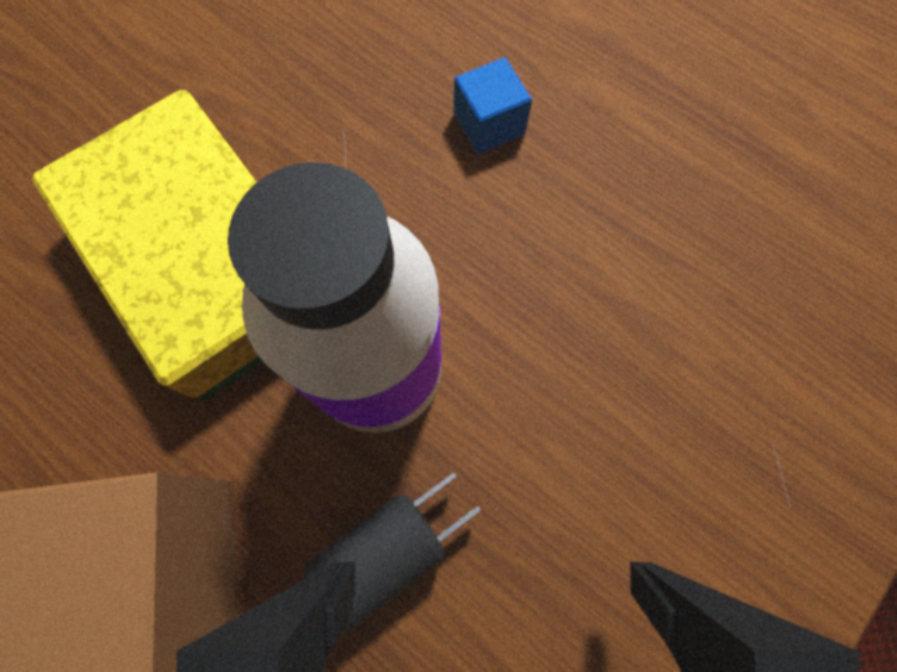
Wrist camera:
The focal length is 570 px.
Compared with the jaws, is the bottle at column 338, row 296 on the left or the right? left
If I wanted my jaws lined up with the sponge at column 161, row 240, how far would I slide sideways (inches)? 4.2 in left
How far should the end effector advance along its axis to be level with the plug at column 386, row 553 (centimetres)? approx. 0.6 cm
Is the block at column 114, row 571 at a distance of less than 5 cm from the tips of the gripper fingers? no
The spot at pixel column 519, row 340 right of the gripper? yes
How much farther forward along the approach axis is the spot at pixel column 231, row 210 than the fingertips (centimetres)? approx. 3.2 cm
